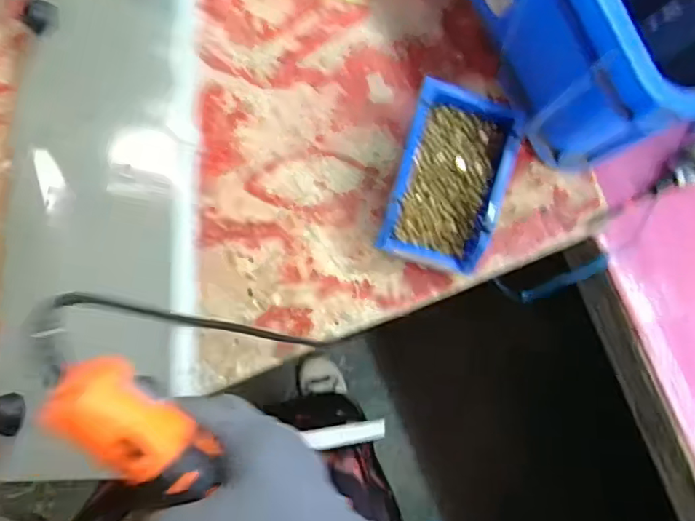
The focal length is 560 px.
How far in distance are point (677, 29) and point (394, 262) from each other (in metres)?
0.317

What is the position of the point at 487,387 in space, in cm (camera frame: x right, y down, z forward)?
(33.1, 29.9, 129.0)

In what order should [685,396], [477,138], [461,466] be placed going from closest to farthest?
[477,138] < [685,396] < [461,466]

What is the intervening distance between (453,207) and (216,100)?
0.858 feet

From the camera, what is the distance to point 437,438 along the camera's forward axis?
1.424 m

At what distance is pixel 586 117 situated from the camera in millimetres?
479

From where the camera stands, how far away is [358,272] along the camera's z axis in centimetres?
56.8

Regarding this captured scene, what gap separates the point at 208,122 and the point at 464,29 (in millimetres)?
284

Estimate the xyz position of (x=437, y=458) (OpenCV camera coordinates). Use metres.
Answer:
(0.233, 0.516, 1.433)

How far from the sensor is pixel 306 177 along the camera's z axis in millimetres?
566

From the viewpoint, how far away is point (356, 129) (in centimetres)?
56.9

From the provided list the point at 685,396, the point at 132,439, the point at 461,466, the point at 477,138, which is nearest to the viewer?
the point at 132,439

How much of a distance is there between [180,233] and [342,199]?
0.204 metres

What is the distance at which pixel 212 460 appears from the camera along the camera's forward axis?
31.8cm

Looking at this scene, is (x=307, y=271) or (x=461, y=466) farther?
(x=461, y=466)

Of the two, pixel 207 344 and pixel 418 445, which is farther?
pixel 418 445

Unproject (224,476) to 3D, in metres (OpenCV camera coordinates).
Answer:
(-0.068, 0.120, 0.315)

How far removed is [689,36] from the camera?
422mm

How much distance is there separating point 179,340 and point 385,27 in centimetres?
38.4

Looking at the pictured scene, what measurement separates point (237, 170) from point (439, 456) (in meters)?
1.104

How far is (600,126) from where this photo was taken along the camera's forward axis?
1.579 ft

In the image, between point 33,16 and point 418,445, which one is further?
point 418,445

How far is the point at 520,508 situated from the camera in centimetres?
121.4
